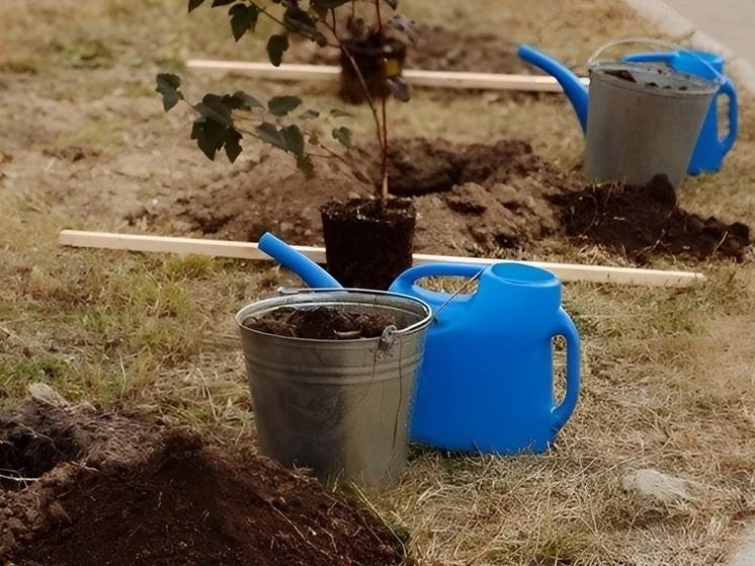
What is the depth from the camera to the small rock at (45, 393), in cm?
285.2
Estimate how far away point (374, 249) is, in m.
3.660
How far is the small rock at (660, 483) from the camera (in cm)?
272.5
